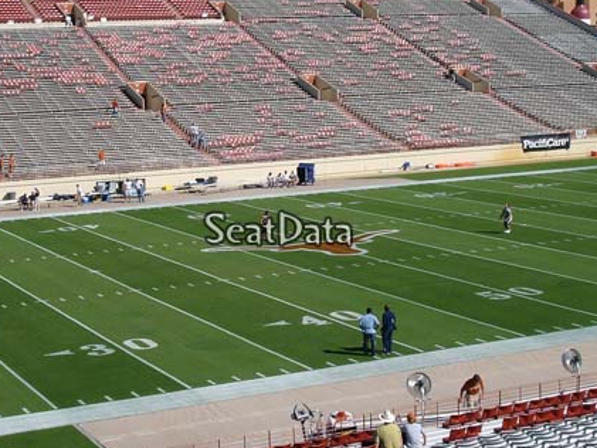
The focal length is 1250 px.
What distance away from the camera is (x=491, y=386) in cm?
2141

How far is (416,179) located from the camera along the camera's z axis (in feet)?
161

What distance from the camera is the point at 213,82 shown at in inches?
2258

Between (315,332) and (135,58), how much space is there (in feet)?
116

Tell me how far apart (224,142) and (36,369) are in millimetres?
28964

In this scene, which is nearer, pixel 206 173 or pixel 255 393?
pixel 255 393

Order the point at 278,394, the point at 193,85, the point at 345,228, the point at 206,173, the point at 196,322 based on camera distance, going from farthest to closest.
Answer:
the point at 193,85
the point at 206,173
the point at 345,228
the point at 196,322
the point at 278,394

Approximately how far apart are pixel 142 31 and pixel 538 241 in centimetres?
3238

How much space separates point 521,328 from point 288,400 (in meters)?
6.59

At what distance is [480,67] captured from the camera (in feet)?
211

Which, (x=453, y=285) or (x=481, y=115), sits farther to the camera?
(x=481, y=115)

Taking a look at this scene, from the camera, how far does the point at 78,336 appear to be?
1007 inches

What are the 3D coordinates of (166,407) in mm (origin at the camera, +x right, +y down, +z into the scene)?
(-2195, 3056, 20714)

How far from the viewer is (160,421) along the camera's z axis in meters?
20.0

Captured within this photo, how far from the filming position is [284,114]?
181ft

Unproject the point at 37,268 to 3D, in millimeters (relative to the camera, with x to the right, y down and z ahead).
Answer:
(-6847, 1172, 32603)

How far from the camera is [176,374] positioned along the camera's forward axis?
22683 mm

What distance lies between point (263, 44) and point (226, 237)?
28.1 m

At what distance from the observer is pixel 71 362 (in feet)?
77.6

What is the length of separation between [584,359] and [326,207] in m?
19.9

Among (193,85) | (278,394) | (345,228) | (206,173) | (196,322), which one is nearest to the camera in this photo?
(278,394)

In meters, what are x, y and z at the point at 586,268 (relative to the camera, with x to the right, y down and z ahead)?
(7.16, 1.11, 31.15)
